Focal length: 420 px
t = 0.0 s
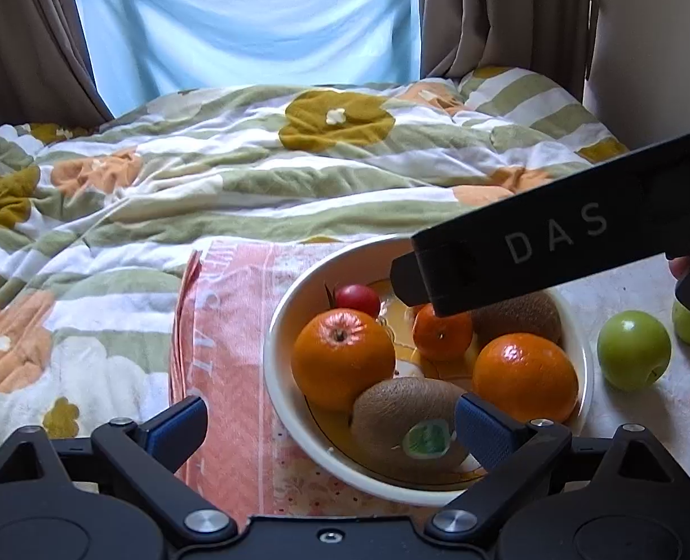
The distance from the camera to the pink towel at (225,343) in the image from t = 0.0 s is 28.4 centimetres.
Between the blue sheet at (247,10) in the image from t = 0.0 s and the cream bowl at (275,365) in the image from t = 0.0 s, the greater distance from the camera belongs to the blue sheet.
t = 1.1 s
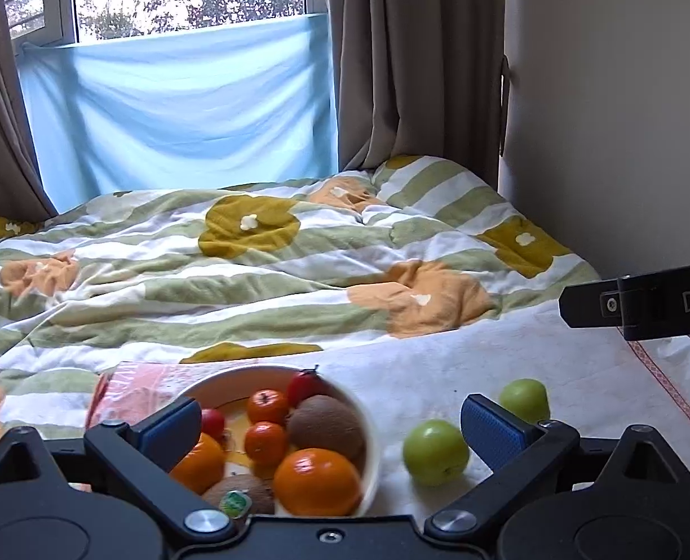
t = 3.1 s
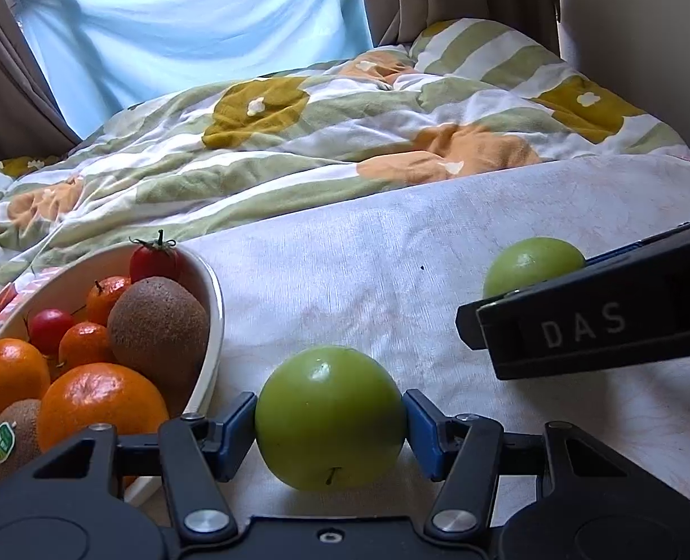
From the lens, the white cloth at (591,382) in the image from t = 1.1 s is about 40.0 centimetres away.
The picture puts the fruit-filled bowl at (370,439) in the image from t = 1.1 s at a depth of 31.8 centimetres.
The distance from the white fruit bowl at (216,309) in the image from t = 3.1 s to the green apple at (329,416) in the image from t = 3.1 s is 9.4 centimetres.
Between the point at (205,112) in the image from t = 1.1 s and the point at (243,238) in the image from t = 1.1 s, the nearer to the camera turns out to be the point at (243,238) in the image from t = 1.1 s.
